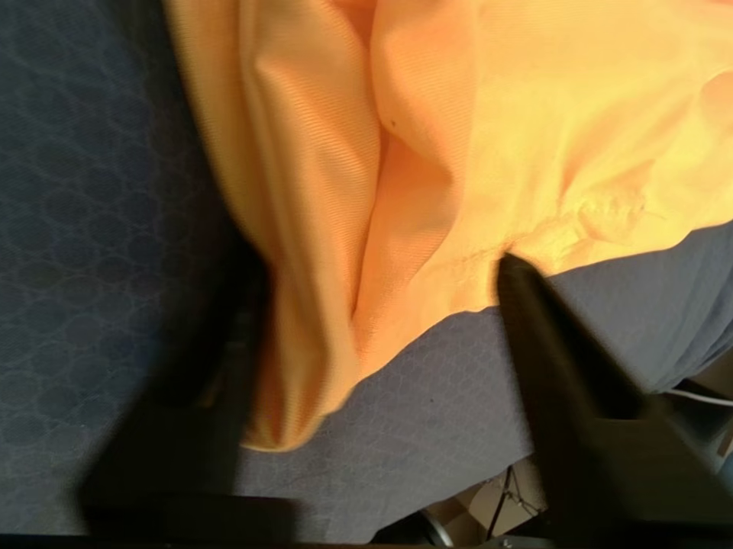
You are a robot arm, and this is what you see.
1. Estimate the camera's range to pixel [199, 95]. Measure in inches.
4 in
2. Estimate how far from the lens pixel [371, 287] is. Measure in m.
0.11 m
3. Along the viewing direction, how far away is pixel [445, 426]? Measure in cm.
21 cm
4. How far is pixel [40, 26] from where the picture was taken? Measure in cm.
8 cm
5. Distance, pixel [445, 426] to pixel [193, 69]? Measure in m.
0.17 m
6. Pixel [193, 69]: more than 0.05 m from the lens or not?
Yes
